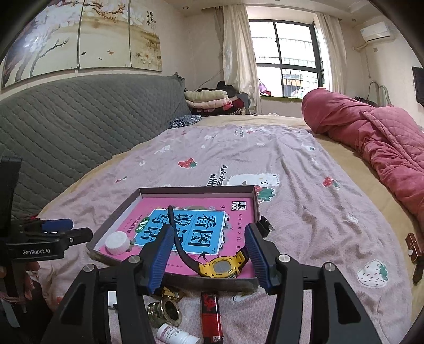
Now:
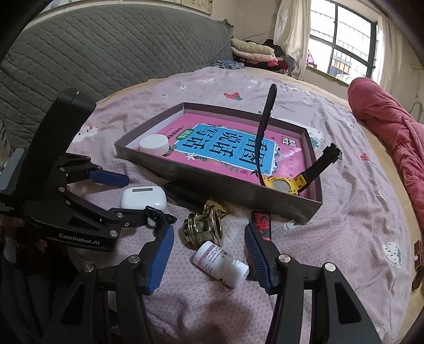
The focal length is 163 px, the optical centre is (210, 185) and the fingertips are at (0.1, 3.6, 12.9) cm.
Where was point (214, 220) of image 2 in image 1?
[166, 308]
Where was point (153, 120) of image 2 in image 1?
[114, 214]
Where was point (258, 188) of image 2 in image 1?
[199, 278]
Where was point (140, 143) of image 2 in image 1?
[105, 243]
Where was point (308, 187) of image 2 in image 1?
[248, 262]
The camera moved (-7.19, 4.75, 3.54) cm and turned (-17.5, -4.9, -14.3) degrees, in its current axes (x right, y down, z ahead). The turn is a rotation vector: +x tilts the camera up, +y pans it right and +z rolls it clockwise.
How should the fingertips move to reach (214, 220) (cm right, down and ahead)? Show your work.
Same point in image 1: (166, 308)
Lens distortion: too large to triangulate
Estimated depth ≈ 14.7 cm
Right of the camera = (x − centre x) × depth / focal length = (214 − 210) × 14.7 / 163 = 0.4 cm
Down from the camera = (y − centre y) × depth / focal length = (220 − 185) × 14.7 / 163 = 3.2 cm
From the fingertips = (right, down, depth) − fingertips = (0.4, 3.2, 14.7) − (0.1, 3.6, 12.9) = (0.3, -0.4, 1.8) cm
Would closing now pinch that exact spot? no
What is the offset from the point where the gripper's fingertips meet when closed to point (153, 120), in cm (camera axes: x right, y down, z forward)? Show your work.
Same point in image 1: (114, 214)
Lens distortion: too large to triangulate
Estimated depth ≈ 29.8 cm
Right of the camera ≈ -11.6 cm
Down from the camera ≈ -13.3 cm
From the fingertips = (right, down, depth) − fingertips = (-11.6, -13.3, 29.8) − (0.1, 3.6, 12.9) = (-11.7, -16.9, 16.9) cm
Would closing now pinch that exact spot? no
